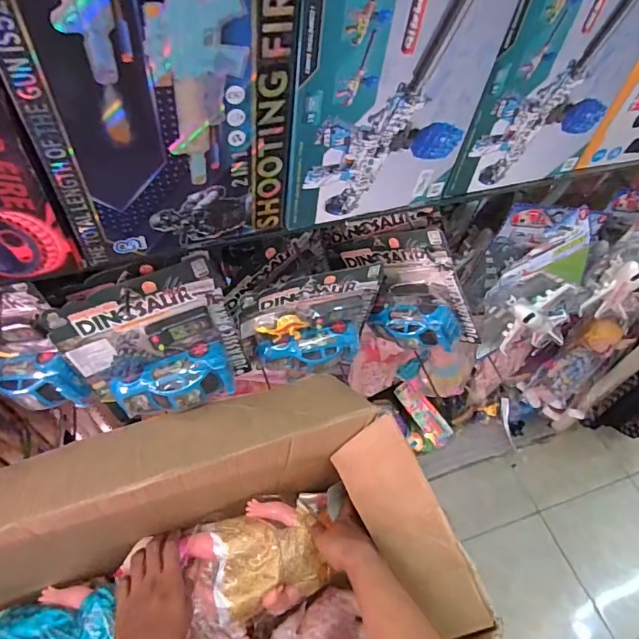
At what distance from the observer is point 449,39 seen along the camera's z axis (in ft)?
1.162

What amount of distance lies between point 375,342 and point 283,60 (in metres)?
0.851

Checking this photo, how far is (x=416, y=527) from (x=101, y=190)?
1.696 feet

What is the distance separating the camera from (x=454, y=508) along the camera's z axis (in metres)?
1.502

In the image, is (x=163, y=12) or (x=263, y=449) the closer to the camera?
(x=163, y=12)

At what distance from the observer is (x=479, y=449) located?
1.556 metres

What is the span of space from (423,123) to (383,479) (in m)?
0.446

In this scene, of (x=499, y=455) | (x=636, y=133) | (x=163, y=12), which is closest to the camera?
(x=163, y=12)

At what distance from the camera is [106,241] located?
1.258 feet

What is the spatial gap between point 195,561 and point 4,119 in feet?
1.859

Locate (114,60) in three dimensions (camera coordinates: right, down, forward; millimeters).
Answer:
(-123, -156, 275)

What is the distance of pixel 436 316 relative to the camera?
0.672 m

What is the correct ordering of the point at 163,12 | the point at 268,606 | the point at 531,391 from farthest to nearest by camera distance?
1. the point at 531,391
2. the point at 268,606
3. the point at 163,12

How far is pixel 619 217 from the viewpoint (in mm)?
773

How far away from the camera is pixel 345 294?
0.628 metres

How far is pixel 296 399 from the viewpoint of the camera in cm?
64.4

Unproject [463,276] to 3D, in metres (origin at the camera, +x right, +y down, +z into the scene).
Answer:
(0.257, -0.077, 0.815)

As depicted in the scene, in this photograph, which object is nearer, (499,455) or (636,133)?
(636,133)

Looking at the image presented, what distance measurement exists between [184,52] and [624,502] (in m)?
1.821

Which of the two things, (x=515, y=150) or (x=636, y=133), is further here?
(x=636, y=133)

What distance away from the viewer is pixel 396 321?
70.8cm

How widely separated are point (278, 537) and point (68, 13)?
2.096ft

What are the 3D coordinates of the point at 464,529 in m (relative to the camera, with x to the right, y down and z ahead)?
(0.471, 0.682, 1.482)
